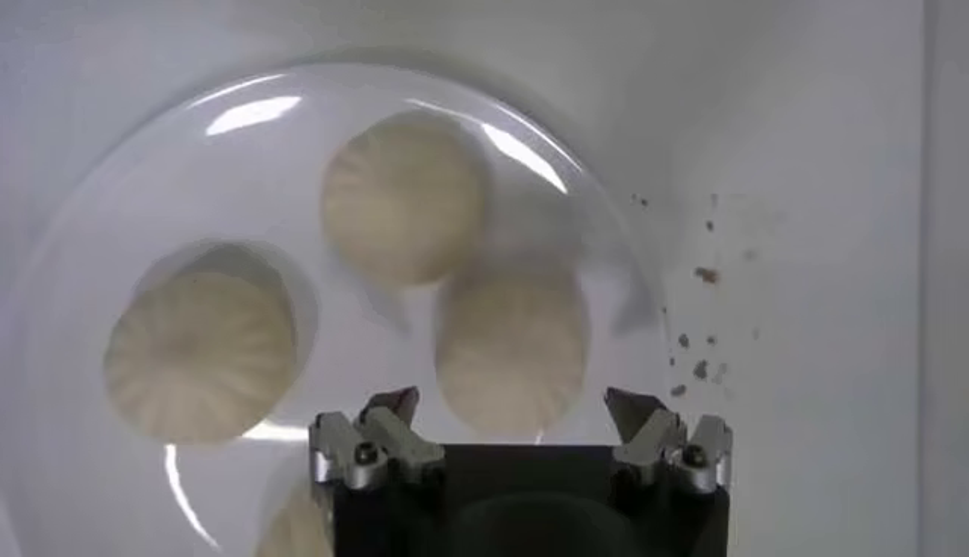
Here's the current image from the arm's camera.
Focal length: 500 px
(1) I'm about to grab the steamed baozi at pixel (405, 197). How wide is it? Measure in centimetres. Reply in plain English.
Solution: The width across the steamed baozi at pixel (405, 197) works out to 8.6 cm.
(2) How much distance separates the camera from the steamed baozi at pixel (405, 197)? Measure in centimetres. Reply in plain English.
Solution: The steamed baozi at pixel (405, 197) has a depth from the camera of 23.2 cm.
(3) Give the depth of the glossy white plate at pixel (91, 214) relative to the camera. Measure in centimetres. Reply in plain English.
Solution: Seen from the camera, the glossy white plate at pixel (91, 214) lies at a depth of 23.2 cm.
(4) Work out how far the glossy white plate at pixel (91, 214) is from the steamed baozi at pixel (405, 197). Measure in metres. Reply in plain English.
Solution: The glossy white plate at pixel (91, 214) and the steamed baozi at pixel (405, 197) sit about 0.147 m from each other.
